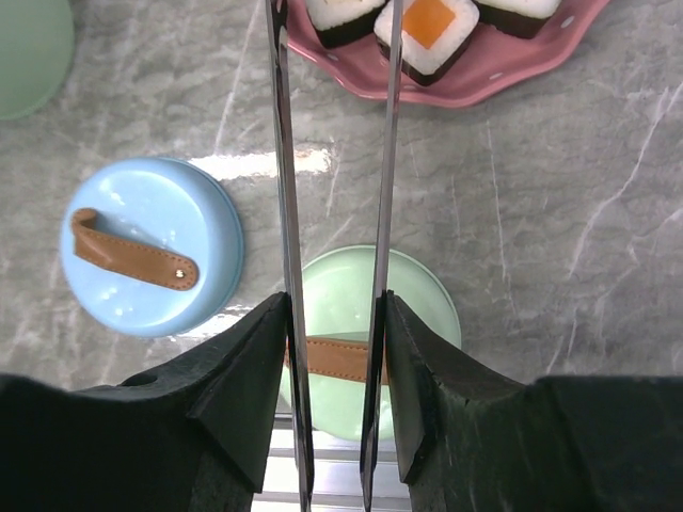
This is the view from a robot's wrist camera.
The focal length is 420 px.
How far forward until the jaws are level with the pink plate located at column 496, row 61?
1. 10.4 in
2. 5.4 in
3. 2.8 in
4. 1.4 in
2

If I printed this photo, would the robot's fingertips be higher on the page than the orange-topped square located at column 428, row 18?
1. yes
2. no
2

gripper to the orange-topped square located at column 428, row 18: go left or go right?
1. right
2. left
1

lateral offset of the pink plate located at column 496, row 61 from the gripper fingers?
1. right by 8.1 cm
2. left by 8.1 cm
1

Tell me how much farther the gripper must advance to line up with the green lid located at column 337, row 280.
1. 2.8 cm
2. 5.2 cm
2

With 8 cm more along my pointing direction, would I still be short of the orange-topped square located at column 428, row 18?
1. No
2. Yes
2

